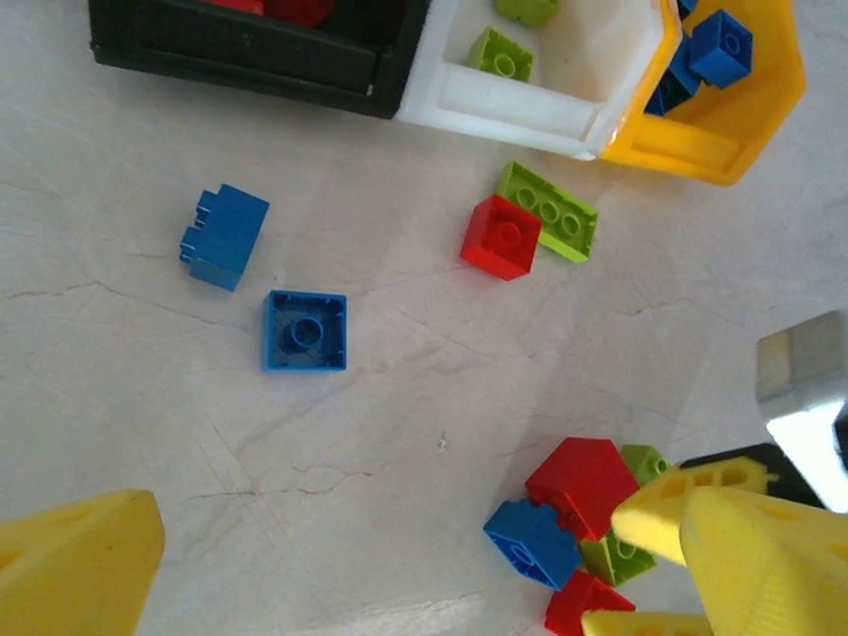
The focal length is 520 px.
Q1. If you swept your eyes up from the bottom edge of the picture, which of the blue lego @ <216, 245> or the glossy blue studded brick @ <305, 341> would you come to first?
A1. the glossy blue studded brick

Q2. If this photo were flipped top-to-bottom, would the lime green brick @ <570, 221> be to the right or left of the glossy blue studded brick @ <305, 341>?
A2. right

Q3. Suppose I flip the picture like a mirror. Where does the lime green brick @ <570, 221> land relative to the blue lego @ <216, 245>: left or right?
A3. left

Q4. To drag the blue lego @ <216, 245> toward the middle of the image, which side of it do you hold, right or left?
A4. right

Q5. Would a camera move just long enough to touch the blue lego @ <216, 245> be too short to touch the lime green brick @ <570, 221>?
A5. yes

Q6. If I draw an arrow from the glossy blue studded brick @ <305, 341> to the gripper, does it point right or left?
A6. right

